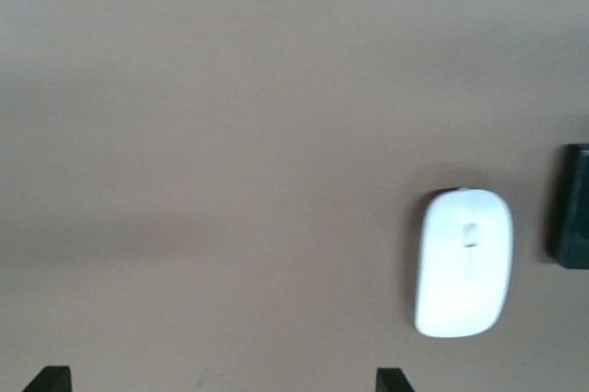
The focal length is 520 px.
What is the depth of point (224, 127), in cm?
33.2
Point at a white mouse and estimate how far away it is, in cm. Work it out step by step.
Position in the image: (467, 244)
Opposite edges: (421, 260), (510, 267)
Apparent size = sqrt((510 - 421)^2 + (267 - 260)^2) = 89 px
Actual size: about 6.0 cm
Distance = focal length * actual size / apparent size = 520 * 6.0 / 89 = 35.1 cm
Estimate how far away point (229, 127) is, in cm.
33.2
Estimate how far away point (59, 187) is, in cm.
34.8
